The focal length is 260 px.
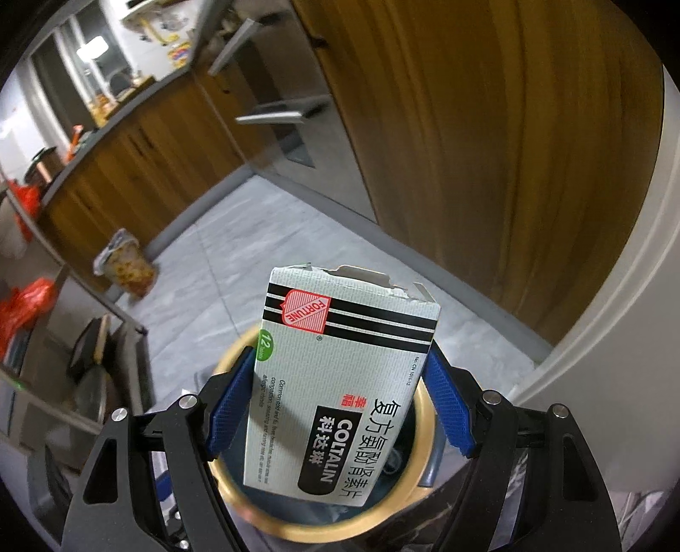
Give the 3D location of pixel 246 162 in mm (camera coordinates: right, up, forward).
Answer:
(-530, 664, 1303)

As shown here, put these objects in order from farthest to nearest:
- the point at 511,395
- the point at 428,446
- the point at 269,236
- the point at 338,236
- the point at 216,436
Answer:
1. the point at 269,236
2. the point at 338,236
3. the point at 511,395
4. the point at 428,446
5. the point at 216,436

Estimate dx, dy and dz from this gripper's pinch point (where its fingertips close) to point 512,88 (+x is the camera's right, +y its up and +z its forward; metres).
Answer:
(0.148, 0.203, 0.014)

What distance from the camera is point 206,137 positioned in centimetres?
108.5

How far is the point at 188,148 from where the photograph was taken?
106.1cm

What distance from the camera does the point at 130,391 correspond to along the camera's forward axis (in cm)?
53.1

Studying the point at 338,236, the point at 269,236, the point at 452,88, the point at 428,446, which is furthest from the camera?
the point at 269,236

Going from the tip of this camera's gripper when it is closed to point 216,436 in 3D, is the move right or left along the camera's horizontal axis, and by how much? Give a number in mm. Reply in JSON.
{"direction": "left", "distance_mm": 40}

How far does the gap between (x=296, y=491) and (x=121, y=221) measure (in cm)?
151.5

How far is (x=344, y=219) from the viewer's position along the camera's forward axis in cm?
76.5

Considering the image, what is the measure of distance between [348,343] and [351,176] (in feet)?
1.58

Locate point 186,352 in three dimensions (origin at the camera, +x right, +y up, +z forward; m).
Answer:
(-0.494, -0.230, 0.710)

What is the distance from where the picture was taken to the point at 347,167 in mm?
506

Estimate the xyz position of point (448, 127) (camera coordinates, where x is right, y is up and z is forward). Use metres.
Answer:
(0.121, 0.173, 0.241)

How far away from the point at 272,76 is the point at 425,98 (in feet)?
1.30

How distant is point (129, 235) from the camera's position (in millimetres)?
943

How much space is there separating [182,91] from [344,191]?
1104 mm

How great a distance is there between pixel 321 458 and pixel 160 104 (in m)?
1.48

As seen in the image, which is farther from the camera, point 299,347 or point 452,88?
point 452,88

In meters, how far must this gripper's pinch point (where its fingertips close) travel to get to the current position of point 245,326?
0.63

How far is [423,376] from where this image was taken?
0.353 ft

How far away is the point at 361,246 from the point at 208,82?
3.828 feet

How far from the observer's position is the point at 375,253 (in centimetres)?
69.5

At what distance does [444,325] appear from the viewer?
1.664ft

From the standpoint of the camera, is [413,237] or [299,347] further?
[413,237]

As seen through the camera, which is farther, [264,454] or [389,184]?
[389,184]

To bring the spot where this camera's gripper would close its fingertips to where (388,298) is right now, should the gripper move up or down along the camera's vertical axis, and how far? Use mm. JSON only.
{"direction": "up", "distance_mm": 30}
